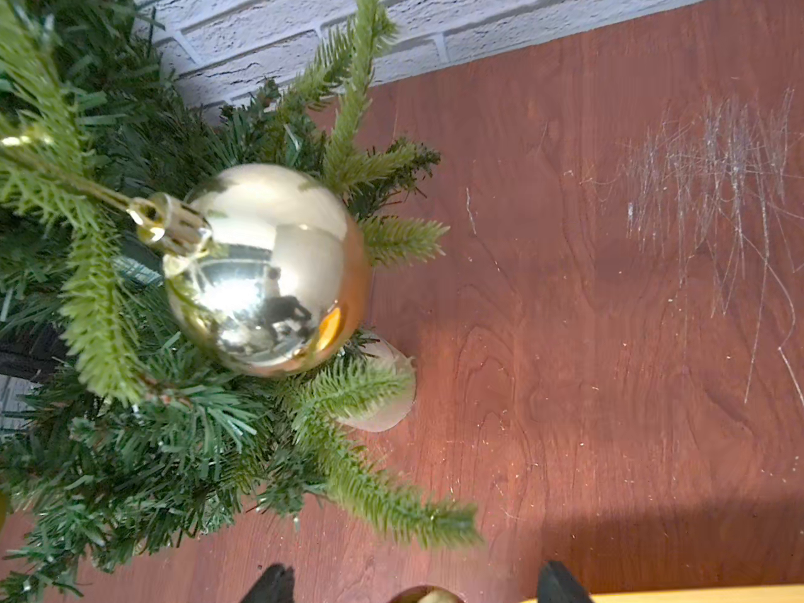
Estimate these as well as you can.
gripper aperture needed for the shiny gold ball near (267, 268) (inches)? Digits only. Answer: 2.1
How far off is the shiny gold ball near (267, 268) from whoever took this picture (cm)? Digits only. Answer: 10.6
